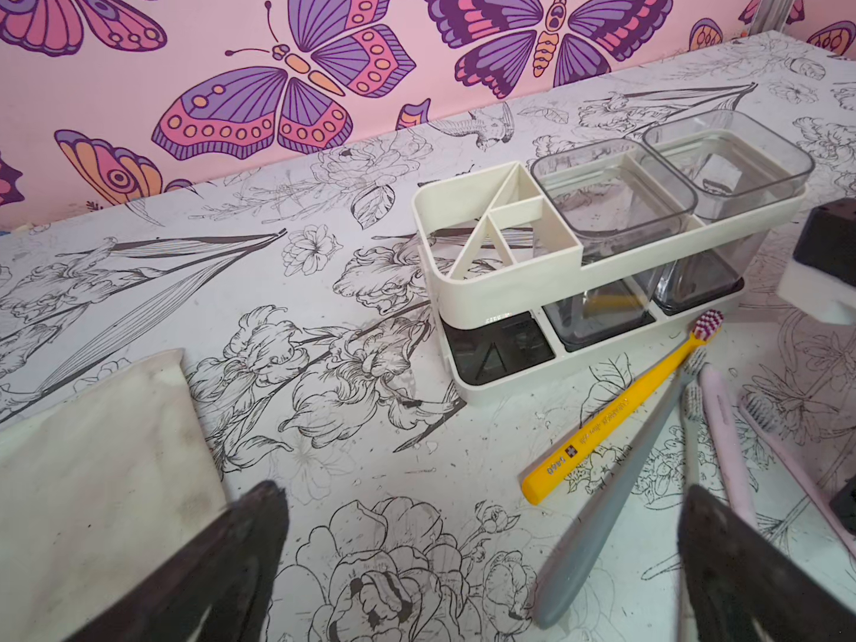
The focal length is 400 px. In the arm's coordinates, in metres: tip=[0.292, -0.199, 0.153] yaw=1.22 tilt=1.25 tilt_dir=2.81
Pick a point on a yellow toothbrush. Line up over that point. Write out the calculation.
Yellow toothbrush: at (553, 468)
Spot straight below the gripper: (496, 604)
Gap right in the image ~ 0.034 m
Gap up in the image ~ 0.056 m
Image right, in the arm's axes = (cos(yaw), sin(yaw)) = (cos(1.22), sin(1.22)) = (0.344, 0.939)
Image up, in the arm's axes = (-sin(yaw), cos(yaw)) = (-0.939, 0.344)
Move = gap right * image right + gap up * image up = 0.034 * (0.344, 0.939) + 0.056 * (-0.939, 0.344) = (-0.041, 0.051) m
Target = tip + move = (0.292, -0.199) + (-0.041, 0.051) = (0.251, -0.148) m
Length of the move = sqrt((-0.041)**2 + 0.051**2) = 0.065 m
Lined up to begin with (within 0.02 m)? 0.065 >= 0.02, so no
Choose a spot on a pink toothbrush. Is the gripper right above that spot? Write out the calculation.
Pink toothbrush: at (718, 402)
Spot straight below the gripper: (496, 604)
Gap right in the image ~ 0.145 m
Gap up in the image ~ 0.096 m
Image right, in the arm's axes = (cos(yaw), sin(yaw)) = (cos(1.22), sin(1.22)) = (0.344, 0.939)
Image up, in the arm's axes = (-sin(yaw), cos(yaw)) = (-0.939, 0.344)
Move = gap right * image right + gap up * image up = 0.145 * (0.344, 0.939) + 0.096 * (-0.939, 0.344) = (-0.040, 0.169) m
Target = tip + move = (0.292, -0.199) + (-0.040, 0.169) = (0.252, -0.030) m
Length of the move = sqrt((-0.040)**2 + 0.169**2) = 0.174 m
Lined up (within 0.02 m)? 0.174 >= 0.02, so no
